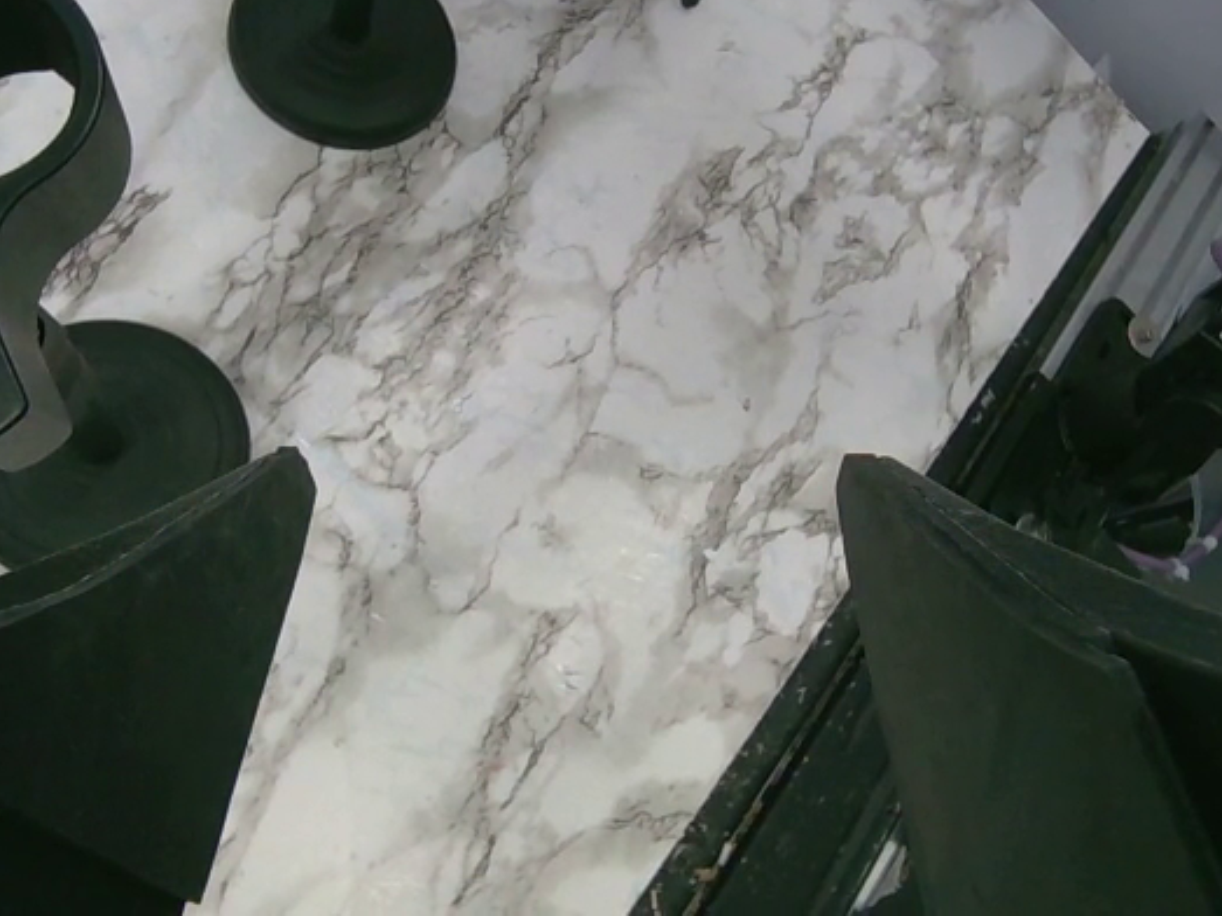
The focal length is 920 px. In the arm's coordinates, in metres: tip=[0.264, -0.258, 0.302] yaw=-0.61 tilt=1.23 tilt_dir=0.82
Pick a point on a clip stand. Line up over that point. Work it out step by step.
Clip stand: pixel (339, 38)
Spot straight below the gripper: (375, 603)
Offset right in the picture: about -0.042 m
Offset up in the picture: about 0.263 m
Picture right, in the arm's axes = (cos(yaw), sin(yaw)) = (cos(-0.61), sin(-0.61)) = (0.820, -0.573)
Picture up, in the arm's axes = (-sin(yaw), cos(yaw)) = (0.573, 0.820)
Move = offset right * picture right + offset up * picture up = -0.042 * (0.820, -0.573) + 0.263 * (0.573, 0.820) = (0.116, 0.240) m
Target = tip + move = (0.264, -0.258) + (0.116, 0.240) = (0.380, -0.018) m
Length of the move = sqrt(0.116^2 + 0.240^2) = 0.267 m
Lined up before moving (within 0.02 m)? 0.267 >= 0.02, so no
